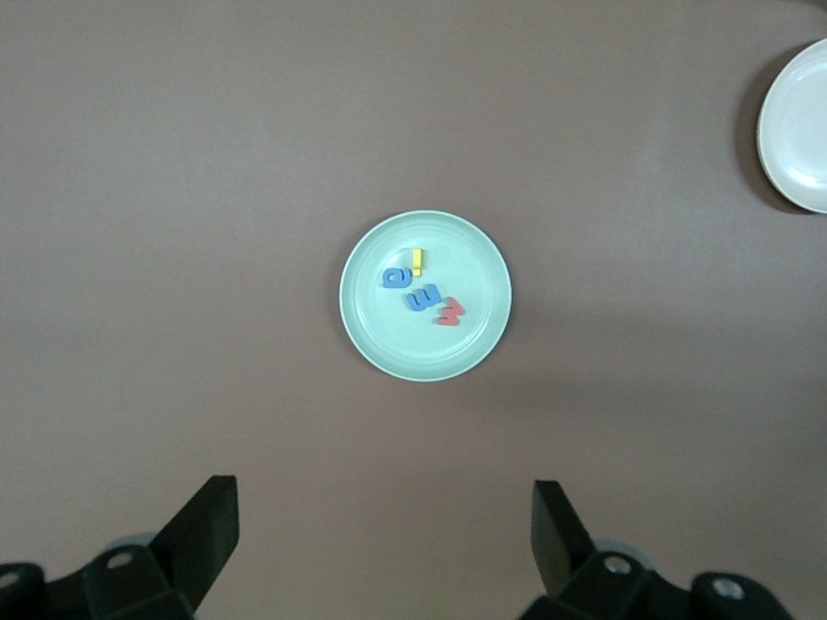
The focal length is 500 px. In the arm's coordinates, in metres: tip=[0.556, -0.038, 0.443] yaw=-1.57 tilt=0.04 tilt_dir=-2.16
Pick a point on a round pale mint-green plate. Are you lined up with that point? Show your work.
Round pale mint-green plate: pixel (403, 341)
Spot straight below the gripper: (396, 326)
Offset right in the picture: about 0.009 m
Offset up in the picture: about -0.019 m
Picture right, in the arm's axes = (cos(yaw), sin(yaw)) = (cos(-1.57), sin(-1.57)) = (0.001, -1.000)
Picture up, in the arm's axes = (-sin(yaw), cos(yaw)) = (1.000, 0.001)
Move = offset right * picture right + offset up * picture up = 0.009 * (0.001, -1.000) + (-0.019) * (1.000, 0.001) = (-0.019, -0.009) m
Goal = tip + move = (0.556, -0.038) + (-0.019, -0.009) = (0.537, -0.047) m
Distance to move = sqrt((-0.019)^2 + (-0.009)^2) = 0.021 m
Lined up (within 0.02 m)? 0.021 >= 0.02, so no
